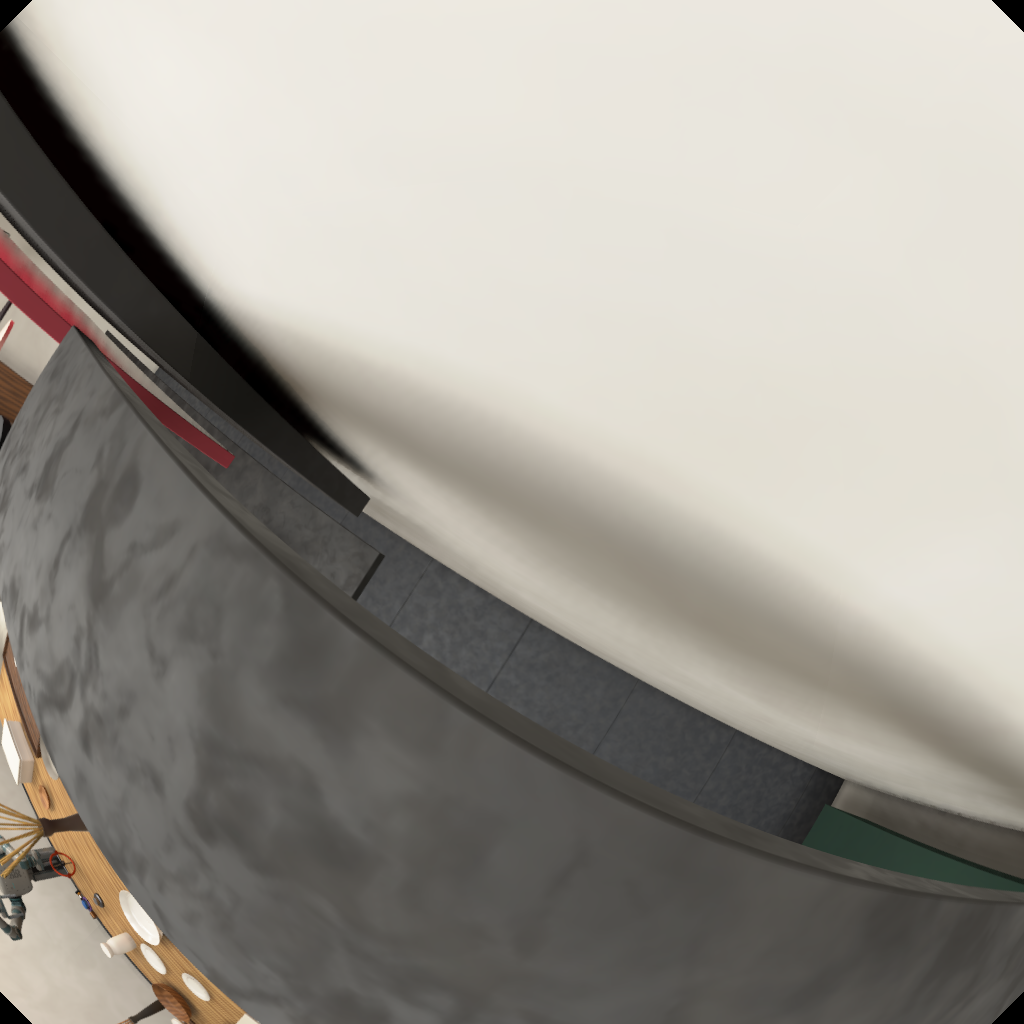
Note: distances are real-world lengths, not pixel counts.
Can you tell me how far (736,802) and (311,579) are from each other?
2371mm

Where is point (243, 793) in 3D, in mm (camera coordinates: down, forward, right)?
(73, 77, -70)

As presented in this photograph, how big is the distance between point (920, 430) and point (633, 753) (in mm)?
2098

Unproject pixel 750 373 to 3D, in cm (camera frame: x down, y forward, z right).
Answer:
(-3.5, 9.1, 6.0)

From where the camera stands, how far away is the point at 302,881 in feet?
0.225

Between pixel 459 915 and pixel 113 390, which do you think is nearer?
pixel 459 915

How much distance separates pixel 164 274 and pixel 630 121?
0.492 m

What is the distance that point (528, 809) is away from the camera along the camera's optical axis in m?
0.073

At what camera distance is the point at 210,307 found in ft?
1.010

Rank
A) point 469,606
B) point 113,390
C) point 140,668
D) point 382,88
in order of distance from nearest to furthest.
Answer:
point 382,88 → point 140,668 → point 113,390 → point 469,606

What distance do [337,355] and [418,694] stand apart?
0.771 ft

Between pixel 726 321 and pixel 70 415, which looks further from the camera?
pixel 70 415

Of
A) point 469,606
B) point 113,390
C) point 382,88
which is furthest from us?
point 469,606

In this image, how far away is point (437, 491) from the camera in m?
0.463

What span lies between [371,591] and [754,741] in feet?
7.054

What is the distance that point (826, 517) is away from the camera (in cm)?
11.6

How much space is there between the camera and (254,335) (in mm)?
312

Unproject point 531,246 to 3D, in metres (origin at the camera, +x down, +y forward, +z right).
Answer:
(-0.068, 0.094, 0.005)

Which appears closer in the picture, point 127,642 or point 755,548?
point 127,642

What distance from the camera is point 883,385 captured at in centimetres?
6.5

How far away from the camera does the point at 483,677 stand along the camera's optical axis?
6.367ft

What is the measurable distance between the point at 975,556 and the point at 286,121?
0.827 ft

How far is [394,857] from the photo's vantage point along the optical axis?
2.79 inches
